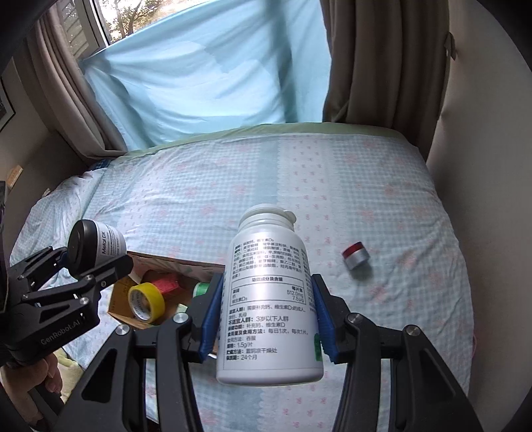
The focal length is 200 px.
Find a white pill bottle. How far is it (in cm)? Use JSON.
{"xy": [268, 344], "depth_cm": 7.1}
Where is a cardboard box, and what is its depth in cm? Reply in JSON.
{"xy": [191, 272], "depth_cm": 42.5}
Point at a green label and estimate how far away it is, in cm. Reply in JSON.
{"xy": [316, 336], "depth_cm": 7.9}
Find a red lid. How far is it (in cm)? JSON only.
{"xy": [357, 246], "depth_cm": 39.6}
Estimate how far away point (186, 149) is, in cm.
75.5
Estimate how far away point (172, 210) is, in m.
0.60
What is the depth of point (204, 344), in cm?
6.8
